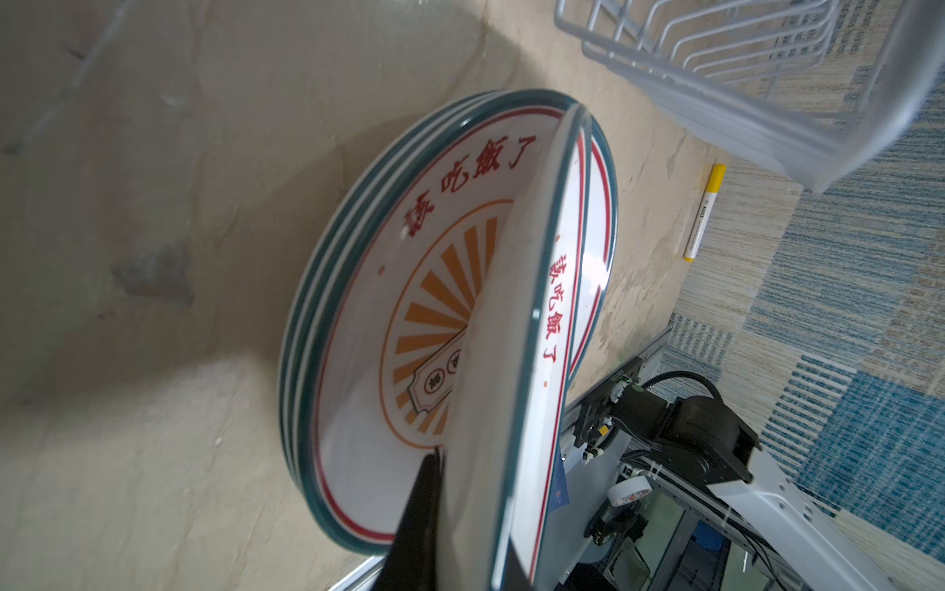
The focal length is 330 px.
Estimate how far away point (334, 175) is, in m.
0.111
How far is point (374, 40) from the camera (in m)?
0.106
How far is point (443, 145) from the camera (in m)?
0.099
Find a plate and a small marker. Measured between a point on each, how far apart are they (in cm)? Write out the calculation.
Plate: at (395, 380), depth ≈ 12.3 cm
Small marker: at (716, 175), depth ≈ 47.4 cm
Offset in the image plane ≈ 44.0 cm
Depth offset = 47.4 - 12.3 = 35.1 cm
Straight-line distance = √(offset in the image plane² + depth offset²) = √(44.0² + 35.1²) = 56.3 cm
